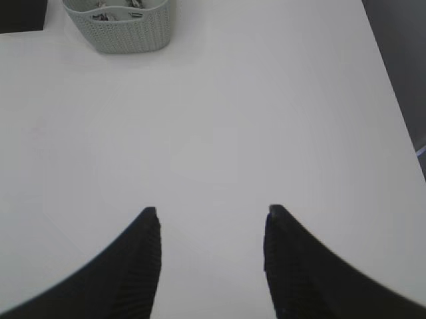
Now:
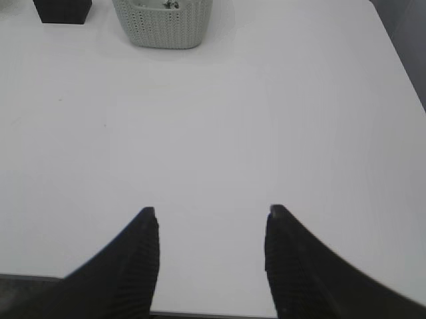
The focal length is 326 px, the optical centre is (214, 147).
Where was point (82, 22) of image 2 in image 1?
[41, 28]
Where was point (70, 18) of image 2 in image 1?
[28, 27]
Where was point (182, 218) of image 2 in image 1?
[170, 244]
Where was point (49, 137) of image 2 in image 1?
[31, 174]
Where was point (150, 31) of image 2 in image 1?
[114, 40]
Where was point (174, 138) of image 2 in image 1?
[154, 160]
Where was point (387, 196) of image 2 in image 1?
[356, 199]
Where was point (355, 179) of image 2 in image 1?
[327, 184]
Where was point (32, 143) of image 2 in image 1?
[16, 183]
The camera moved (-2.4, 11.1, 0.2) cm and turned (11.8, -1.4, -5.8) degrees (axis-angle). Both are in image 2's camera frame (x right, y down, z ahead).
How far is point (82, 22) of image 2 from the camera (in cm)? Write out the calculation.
In image 1: (41, 28)
Lens distortion: small
With the camera's turn undone = (41, 28) rotated by (-11.8, 1.4, 5.8) degrees = (69, 86)
Shift in y = 86 − 22 = 64 px
Pixels from centre = 86 − 147 = -61 px
Depth = (focal length × move down − pixels from centre × move ahead) / shift = (326 × 11.1 − (-61) × 0.2) / 64 = (3618.6 − (-12.2)) / 64 = 3630.8 / 64 = 56.7 cm
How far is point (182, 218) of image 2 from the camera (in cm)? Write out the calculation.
In image 1: (170, 244)
Lens distortion: small
With the camera's turn undone = (170, 244) rotated by (-11.8, 1.4, 5.8) degrees = (161, 317)
Shift in y = 317 − 218 = 99 px
Pixels from centre = 317 − 147 = 170 px
Depth = (focal length × move down − pixels from centre × move ahead) / shift = (326 × 11.1 − 170 × 0.2) / 99 = (3618.6 − 34) / 99 = 3584.6 / 99 = 36.2 cm
